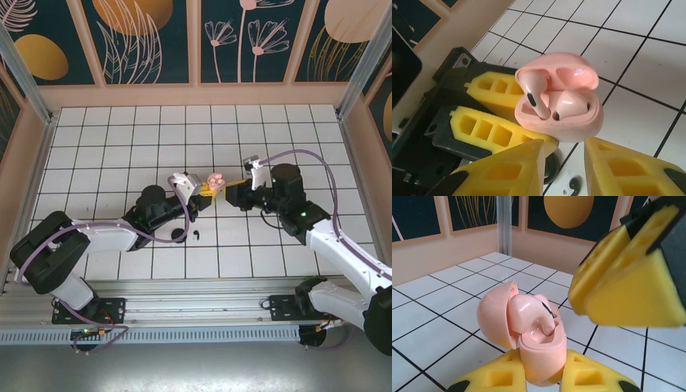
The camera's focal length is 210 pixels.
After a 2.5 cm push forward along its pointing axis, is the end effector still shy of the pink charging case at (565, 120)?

No

